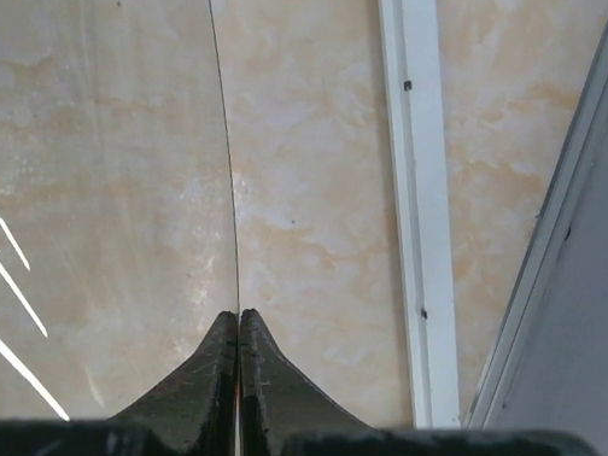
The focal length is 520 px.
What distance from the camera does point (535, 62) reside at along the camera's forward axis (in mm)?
308

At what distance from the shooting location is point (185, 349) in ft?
0.90

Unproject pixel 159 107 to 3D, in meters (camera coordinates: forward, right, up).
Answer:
(0.251, -0.071, 0.058)

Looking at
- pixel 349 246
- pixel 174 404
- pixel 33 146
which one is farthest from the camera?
pixel 349 246

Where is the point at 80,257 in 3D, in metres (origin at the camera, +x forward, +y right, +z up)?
(0.251, -0.112, -0.015)

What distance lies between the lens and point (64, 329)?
255mm

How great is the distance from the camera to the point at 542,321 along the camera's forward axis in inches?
15.68

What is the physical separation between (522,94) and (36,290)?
0.28 metres

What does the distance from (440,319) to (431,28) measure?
0.486 ft

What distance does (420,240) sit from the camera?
27.7cm

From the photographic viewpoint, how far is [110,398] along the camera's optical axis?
268 mm

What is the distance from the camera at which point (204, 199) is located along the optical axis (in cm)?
26.5

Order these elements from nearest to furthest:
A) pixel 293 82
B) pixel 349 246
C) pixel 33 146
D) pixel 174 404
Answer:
pixel 174 404 → pixel 33 146 → pixel 293 82 → pixel 349 246

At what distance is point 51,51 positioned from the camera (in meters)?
0.23

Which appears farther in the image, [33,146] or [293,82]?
[293,82]

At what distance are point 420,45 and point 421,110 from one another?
3.0 centimetres

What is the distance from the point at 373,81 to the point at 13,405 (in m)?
0.25

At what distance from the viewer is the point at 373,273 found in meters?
0.30

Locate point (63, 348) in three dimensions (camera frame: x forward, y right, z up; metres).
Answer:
(0.256, -0.125, -0.062)

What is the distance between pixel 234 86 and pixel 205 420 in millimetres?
212

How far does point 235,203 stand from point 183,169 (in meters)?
0.03

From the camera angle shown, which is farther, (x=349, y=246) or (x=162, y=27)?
(x=349, y=246)

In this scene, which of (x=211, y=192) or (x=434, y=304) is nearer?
(x=211, y=192)
